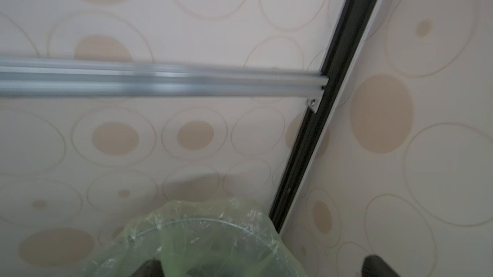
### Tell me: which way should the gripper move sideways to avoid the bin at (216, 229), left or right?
Right

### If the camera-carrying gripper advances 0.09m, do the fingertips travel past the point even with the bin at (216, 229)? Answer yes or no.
No

